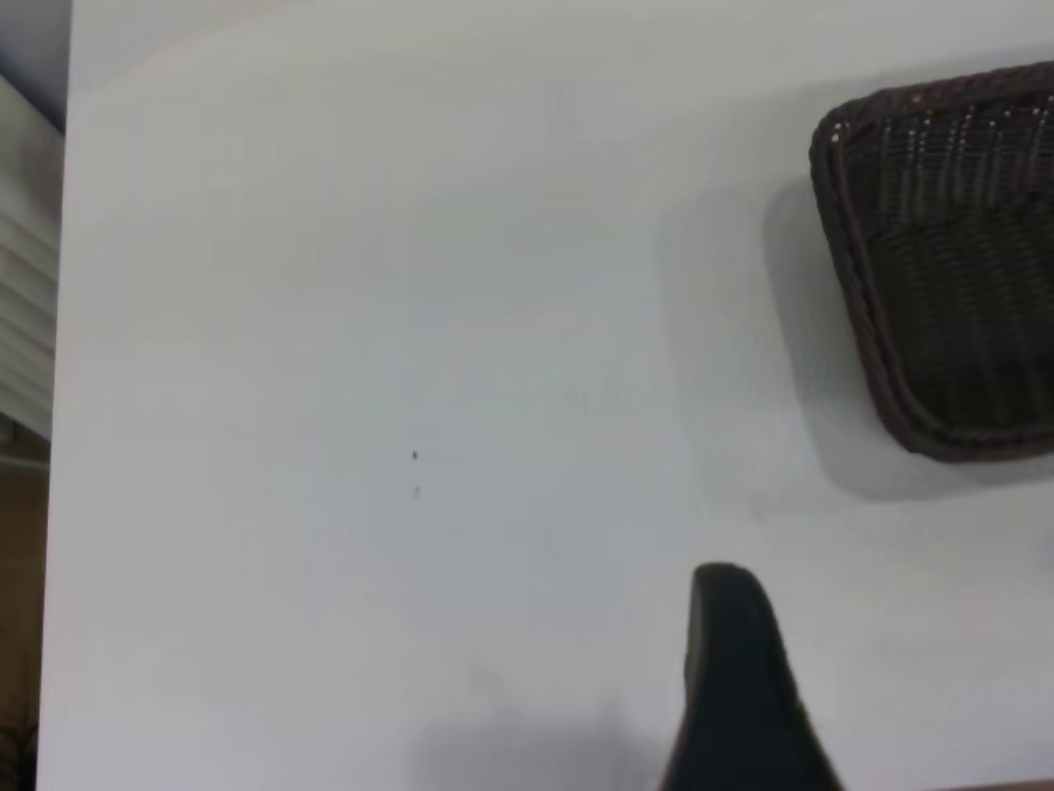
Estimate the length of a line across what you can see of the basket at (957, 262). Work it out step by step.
Actual size ≈ 18.9 cm
Edge pixels: (931, 83), (931, 457)
Size in the image = 457 - 83 = 374 px
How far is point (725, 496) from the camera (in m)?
0.560
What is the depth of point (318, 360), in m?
0.596
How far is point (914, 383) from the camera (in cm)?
55.4
